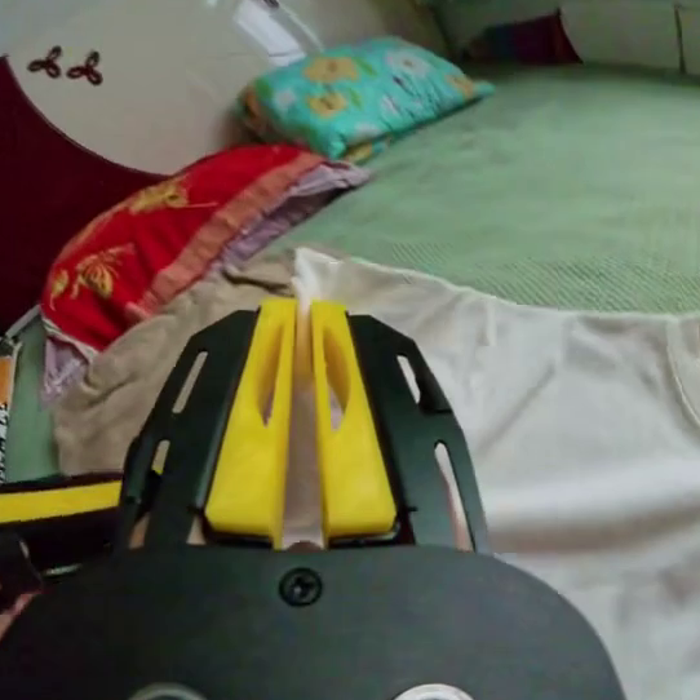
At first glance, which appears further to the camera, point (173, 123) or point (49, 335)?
point (173, 123)

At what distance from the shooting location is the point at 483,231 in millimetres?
386

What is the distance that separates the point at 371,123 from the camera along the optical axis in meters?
0.659

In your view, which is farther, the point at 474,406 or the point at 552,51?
the point at 552,51

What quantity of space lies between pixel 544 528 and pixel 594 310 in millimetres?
177

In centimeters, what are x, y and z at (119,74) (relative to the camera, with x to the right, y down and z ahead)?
(-54.1, -64.9, 58.4)

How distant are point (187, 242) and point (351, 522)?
571mm

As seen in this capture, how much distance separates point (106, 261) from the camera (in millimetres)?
497

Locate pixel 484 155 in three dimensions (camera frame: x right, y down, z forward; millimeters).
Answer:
(236, -321, 536)

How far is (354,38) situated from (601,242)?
1.095 metres

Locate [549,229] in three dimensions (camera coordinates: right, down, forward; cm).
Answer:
(21.8, -12.4, 34.6)

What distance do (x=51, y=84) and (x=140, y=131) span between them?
0.263m

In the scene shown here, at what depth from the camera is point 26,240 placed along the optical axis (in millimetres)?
589

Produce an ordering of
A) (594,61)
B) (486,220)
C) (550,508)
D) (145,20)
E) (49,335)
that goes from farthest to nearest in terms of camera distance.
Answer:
(594,61) > (145,20) > (49,335) > (486,220) > (550,508)

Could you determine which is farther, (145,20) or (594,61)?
(594,61)

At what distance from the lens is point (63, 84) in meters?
0.516

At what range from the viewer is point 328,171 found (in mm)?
589

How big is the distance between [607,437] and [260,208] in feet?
1.817

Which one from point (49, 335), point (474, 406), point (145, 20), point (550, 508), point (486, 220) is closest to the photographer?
point (550, 508)

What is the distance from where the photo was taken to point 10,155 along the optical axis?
1.632ft

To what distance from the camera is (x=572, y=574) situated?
0.148 m

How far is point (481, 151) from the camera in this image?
0.551 metres

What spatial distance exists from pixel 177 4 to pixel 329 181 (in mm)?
720
